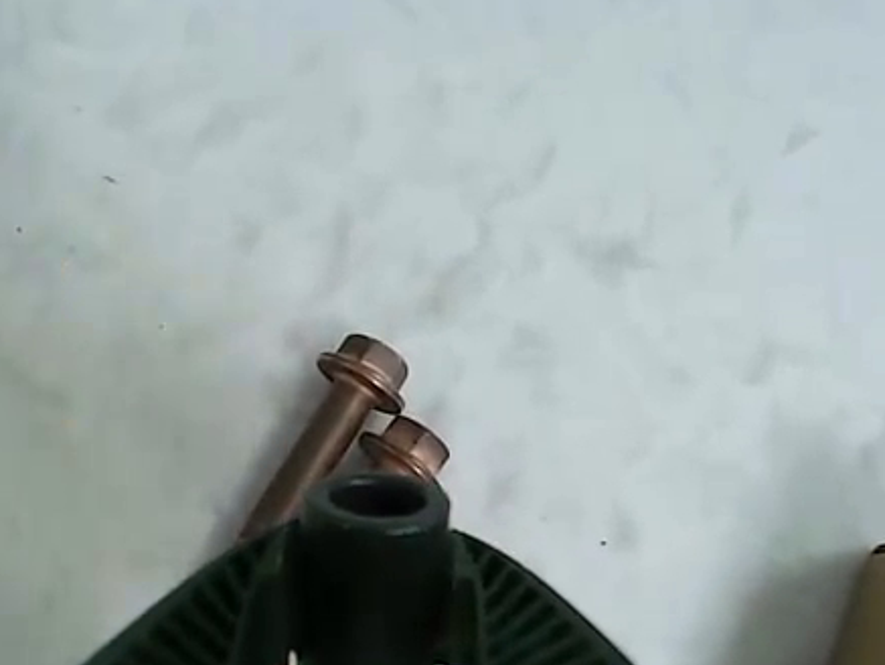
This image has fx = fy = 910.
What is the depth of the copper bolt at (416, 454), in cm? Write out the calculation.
Real span ≈ 1.7 cm
Opposite edges: (369, 431), (442, 468)
Apparent span = √((442 − 369)² + (468 − 431)²) = 82 px
Depth = focal length × real span / apparent span = 910 × 1.7 / 82 = 18.9 cm
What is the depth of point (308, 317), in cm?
20.2
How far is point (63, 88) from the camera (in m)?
0.206
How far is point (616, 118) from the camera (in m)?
0.228
